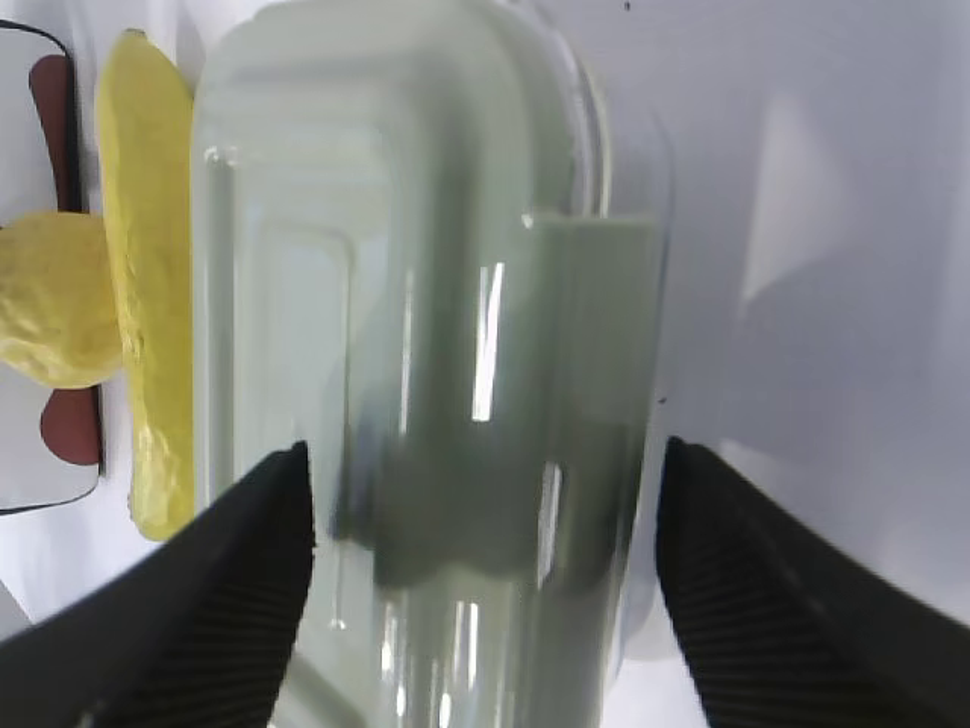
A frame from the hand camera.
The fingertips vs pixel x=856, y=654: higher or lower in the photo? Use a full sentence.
In the photo, the fingertips appear higher than pixel x=856, y=654.
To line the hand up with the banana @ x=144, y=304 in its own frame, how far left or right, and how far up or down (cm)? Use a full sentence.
The sideways and vertical offset from the gripper's axis to the banana @ x=144, y=304 is 11.0 centimeters to the left and 2.1 centimeters down.
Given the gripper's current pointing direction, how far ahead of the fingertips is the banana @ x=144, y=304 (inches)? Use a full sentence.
For the fingertips to be even with the banana @ x=144, y=304, the arm must advance 5.4 inches.
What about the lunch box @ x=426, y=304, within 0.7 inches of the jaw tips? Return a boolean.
false
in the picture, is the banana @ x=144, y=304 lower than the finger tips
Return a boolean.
False.
